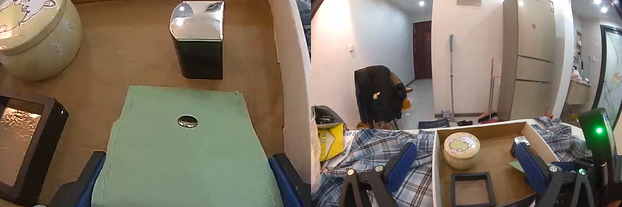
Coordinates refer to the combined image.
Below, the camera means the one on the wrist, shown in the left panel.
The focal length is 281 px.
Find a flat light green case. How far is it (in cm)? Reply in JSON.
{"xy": [188, 159], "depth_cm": 11.2}
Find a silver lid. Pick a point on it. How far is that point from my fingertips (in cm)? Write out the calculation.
Where the fingertips would meet: at (188, 161), depth ≈ 12.9 cm
Silver lid: at (198, 21), depth ≈ 15.4 cm
Forward = object depth − fingertip depth = 15.4 − 12.9 = 2.5 cm
Right of the fingertips ≈ 0.6 cm
Down from the fingertips ≈ -7.1 cm
Total distance = √(forward² + right² + down²) = √(2.5² + 0.6² + (-7.1)²) = 7.6 cm
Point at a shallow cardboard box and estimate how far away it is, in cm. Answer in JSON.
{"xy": [293, 35], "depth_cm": 14.7}
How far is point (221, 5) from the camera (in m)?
0.16
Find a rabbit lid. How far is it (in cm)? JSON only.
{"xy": [34, 29], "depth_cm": 16.4}
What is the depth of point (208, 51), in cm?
15.5
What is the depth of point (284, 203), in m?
0.09
